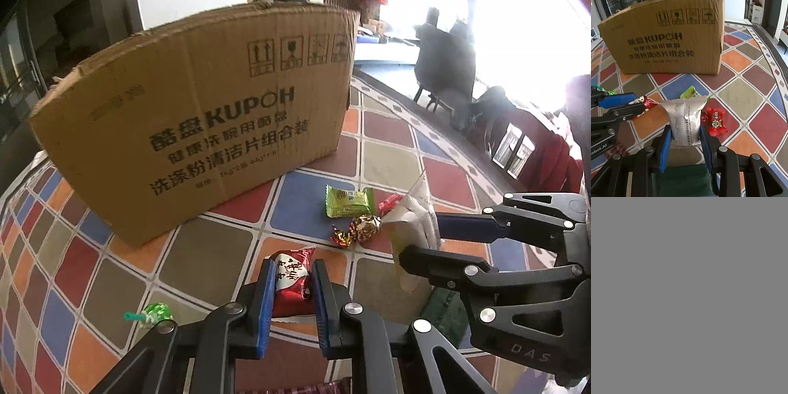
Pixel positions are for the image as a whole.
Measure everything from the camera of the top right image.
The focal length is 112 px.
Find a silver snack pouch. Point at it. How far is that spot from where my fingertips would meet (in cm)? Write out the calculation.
Where the fingertips would meet: at (686, 128), depth ≈ 12.9 cm
Silver snack pouch: at (685, 117), depth ≈ 10.4 cm
Forward = object depth - fingertip depth = 10.4 - 12.9 = -2.5 cm
Right of the fingertips ≈ -0.1 cm
Down from the fingertips ≈ -1.8 cm
Distance = √(forward² + right² + down²) = √((-2.5)² + (-0.1)² + (-1.8)²) = 3.1 cm
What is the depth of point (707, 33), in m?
0.140
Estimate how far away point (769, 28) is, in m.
1.848
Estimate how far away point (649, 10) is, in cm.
11.5
